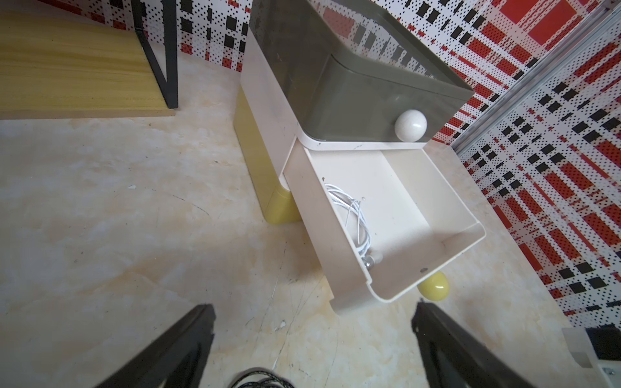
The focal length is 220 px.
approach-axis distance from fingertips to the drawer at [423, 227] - 0.188 m
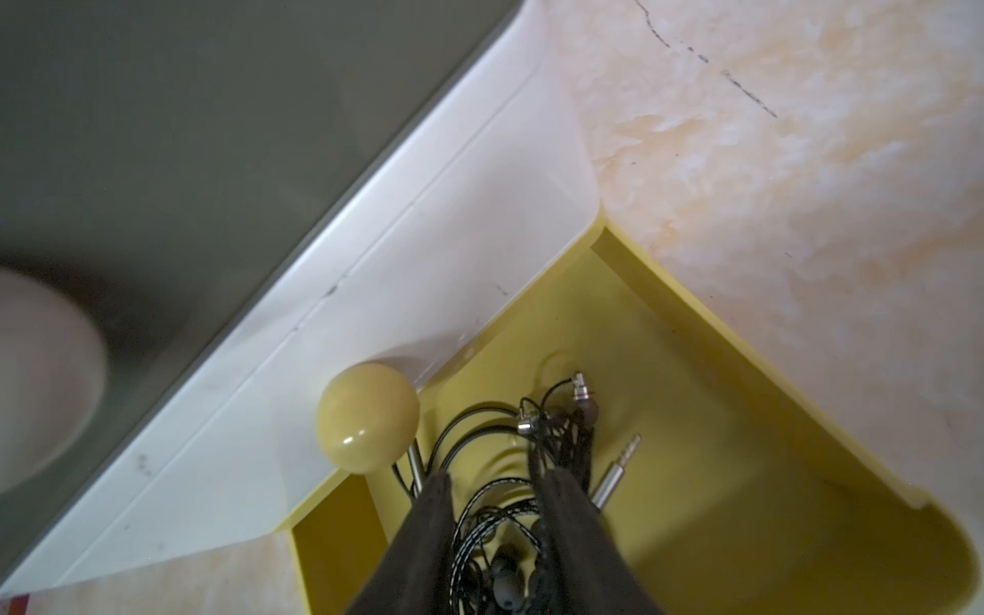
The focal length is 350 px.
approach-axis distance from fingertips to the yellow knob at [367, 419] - 0.008 m
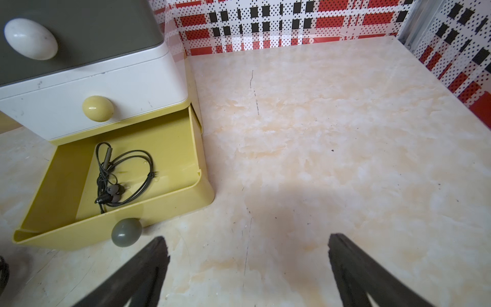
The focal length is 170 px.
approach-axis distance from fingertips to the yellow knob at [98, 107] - 0.135 m
